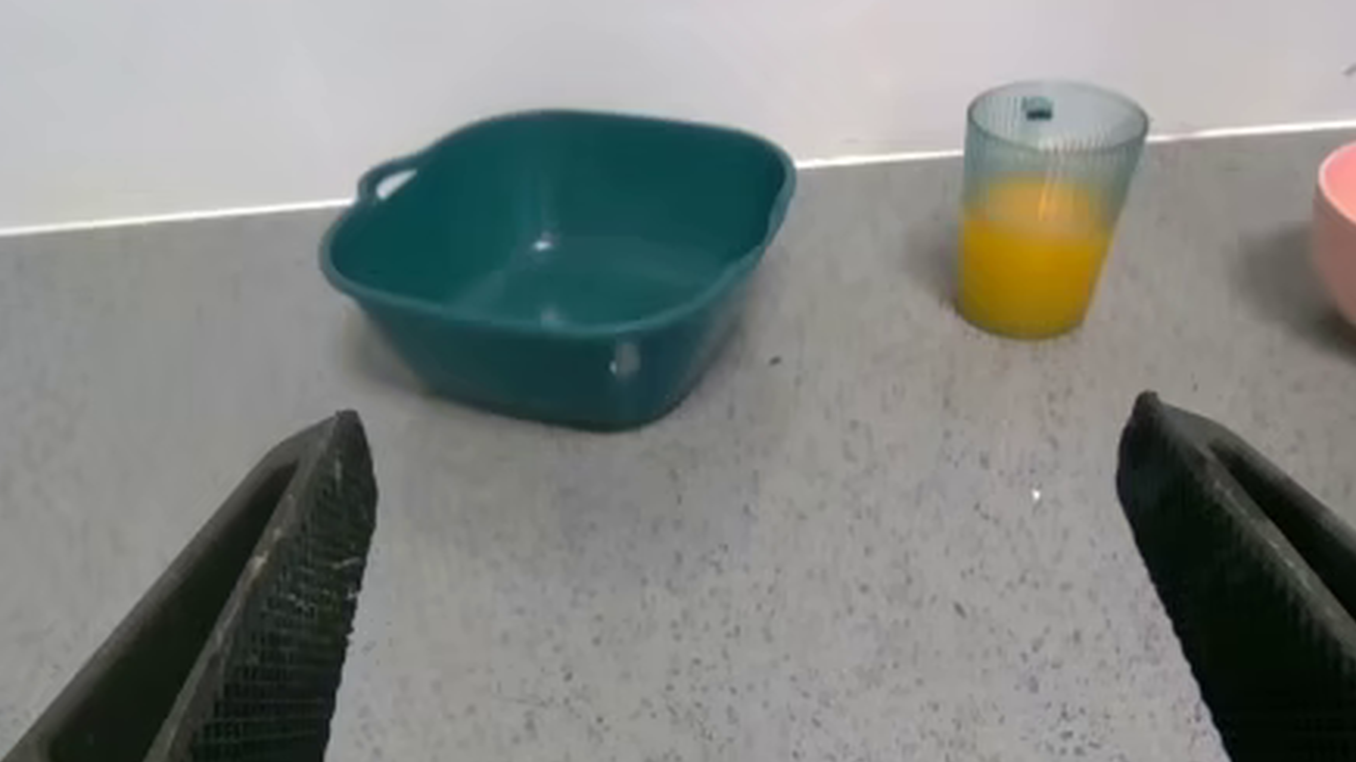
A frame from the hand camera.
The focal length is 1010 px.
<question>Suppose a gap were cut just big enough for the bowl seen at 542,250 to drop through. Could the liquid be dropped through it?
A) no
B) yes</question>
<answer>B)</answer>
<question>If a short strip of tape had to go all the way around its width, which is it more likely to reach around, the liquid or the bowl seen at 542,250?
A) the bowl
B) the liquid</question>
<answer>B)</answer>
